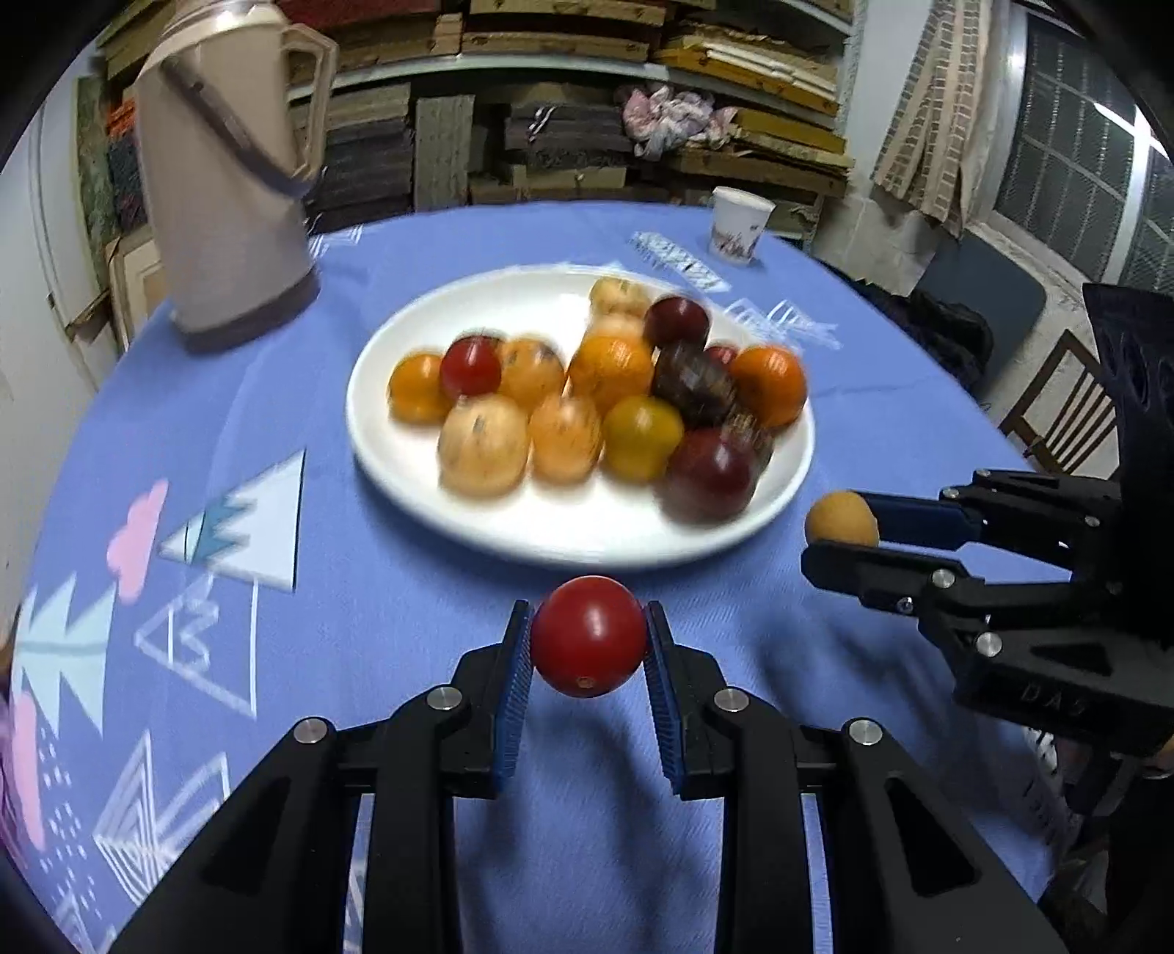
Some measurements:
[request] If the red fruit @ (588, 635) were tagged 'small' and the paper cup @ (738, 224) tagged 'large', would the tags be wrong?
[reply] No
[request] If this photo were turned upside down, which would then appear higher in it: the paper cup @ (738, 224) or the red fruit @ (588, 635)?
[reply] The red fruit
